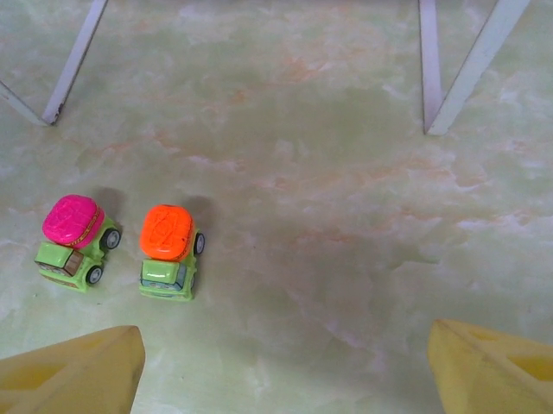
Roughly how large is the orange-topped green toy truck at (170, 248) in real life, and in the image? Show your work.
True size ≈ 5.3 cm
Endpoints: (163, 299), (177, 206)
Size in pixels = √((177 - 163)² + (299 - 206)²) = 94 px
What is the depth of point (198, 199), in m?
0.220
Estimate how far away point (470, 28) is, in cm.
25.4
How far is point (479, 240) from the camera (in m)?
0.195
